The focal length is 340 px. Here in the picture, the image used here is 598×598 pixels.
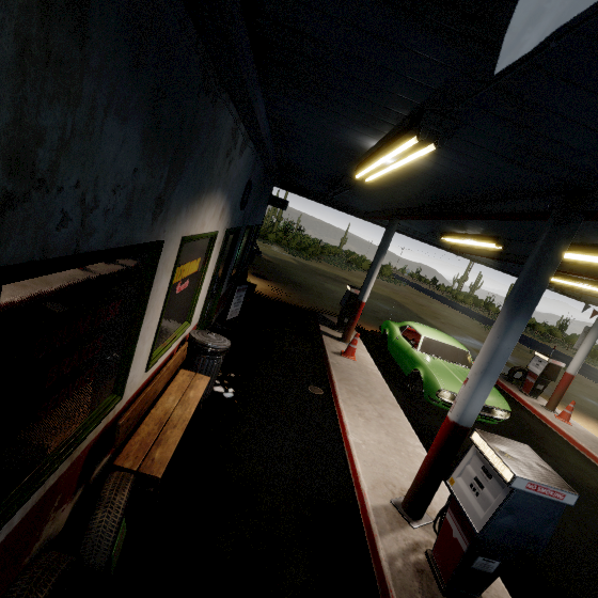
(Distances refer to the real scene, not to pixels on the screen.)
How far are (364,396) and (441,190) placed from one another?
13.8 ft

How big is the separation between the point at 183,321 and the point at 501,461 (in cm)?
434

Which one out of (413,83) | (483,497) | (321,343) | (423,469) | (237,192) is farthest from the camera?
(321,343)

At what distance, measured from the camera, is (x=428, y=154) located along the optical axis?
3992mm

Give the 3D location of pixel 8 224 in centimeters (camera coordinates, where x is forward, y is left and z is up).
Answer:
(126, 108, 27)

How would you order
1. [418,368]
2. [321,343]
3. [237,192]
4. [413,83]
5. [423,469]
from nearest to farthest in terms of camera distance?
[413,83] < [423,469] < [237,192] < [418,368] < [321,343]

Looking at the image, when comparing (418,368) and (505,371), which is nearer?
(418,368)

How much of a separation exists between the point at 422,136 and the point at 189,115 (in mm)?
1918

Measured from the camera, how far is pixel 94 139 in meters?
1.59

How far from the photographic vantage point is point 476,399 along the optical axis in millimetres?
3819

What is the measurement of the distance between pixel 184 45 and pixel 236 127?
6.89 ft

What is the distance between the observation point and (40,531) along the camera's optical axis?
8.04ft

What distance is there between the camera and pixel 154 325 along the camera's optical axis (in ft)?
11.7

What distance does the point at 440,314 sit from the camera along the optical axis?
2989 cm

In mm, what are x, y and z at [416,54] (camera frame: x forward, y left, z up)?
(2200, -749, 1549)

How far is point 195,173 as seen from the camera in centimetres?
324

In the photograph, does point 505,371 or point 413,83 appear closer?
point 413,83

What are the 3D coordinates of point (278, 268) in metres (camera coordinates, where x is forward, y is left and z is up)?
(21.83, 1.34, 1.93)

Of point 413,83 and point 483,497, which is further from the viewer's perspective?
point 483,497

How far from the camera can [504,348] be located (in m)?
3.68

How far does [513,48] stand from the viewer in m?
0.57

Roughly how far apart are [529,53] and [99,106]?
218 centimetres

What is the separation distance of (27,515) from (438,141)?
4108mm
